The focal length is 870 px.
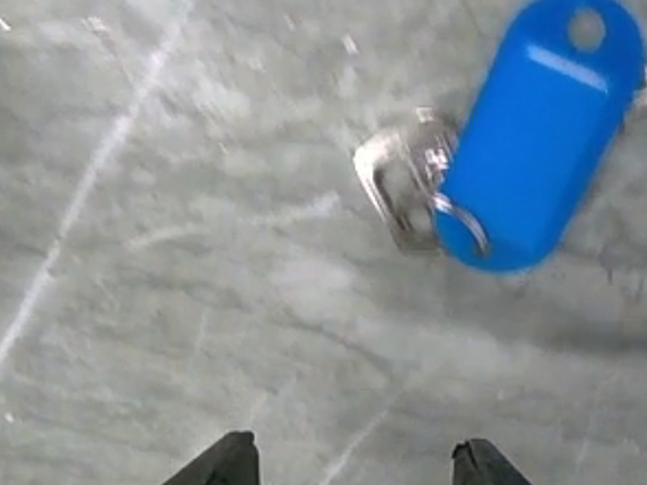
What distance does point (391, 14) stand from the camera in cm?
14.2

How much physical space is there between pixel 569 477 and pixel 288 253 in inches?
3.06

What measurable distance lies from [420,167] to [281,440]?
2.98 inches

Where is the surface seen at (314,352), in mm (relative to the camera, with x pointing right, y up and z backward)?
(-2, -23, -179)

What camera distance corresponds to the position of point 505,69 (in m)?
0.138

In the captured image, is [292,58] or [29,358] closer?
[292,58]

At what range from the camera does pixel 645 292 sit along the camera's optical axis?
0.154 metres

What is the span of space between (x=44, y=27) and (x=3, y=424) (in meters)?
0.103

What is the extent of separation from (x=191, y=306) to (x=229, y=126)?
1.65 inches

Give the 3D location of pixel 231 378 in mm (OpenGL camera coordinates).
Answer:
(-20, -30, -189)

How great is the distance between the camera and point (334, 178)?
6.25 inches

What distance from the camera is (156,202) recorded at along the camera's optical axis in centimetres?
17.1

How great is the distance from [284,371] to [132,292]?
0.117 feet

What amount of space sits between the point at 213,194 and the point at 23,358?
0.069m

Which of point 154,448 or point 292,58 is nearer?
point 292,58

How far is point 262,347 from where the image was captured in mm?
182

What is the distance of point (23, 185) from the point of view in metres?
0.177

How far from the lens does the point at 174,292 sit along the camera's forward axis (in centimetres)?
18.1

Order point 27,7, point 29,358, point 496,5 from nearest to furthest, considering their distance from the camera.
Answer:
point 496,5, point 27,7, point 29,358

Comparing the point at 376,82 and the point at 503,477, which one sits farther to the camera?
the point at 376,82

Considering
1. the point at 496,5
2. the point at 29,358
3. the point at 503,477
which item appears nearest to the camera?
the point at 503,477

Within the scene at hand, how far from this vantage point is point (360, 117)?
5.97 inches

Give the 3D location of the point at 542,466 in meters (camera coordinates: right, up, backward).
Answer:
(0.047, -0.048, -0.179)
